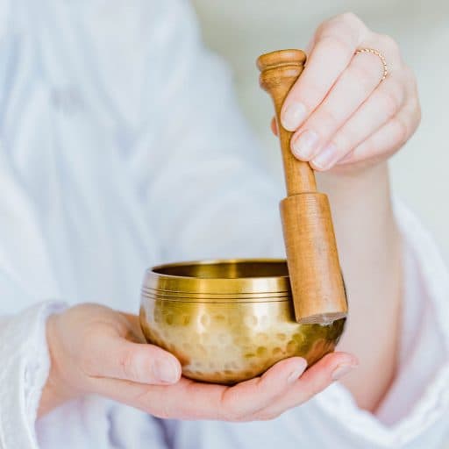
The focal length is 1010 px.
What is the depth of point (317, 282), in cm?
48.4
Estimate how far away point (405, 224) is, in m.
0.67
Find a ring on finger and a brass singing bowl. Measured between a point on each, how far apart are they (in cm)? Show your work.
Ring on finger: at (379, 56), depth ≈ 53.1 cm
Brass singing bowl: at (228, 318), depth ≈ 49.8 cm
Offset in the image plane ≈ 15.7 cm
Depth offset = 53.1 - 49.8 = 3.3 cm
Straight-line distance = √(offset in the image plane² + depth offset²) = √(15.7² + 3.3²) = 16.0 cm
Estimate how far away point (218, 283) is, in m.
0.50
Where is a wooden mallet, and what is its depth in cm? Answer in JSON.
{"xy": [304, 210], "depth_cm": 49.3}
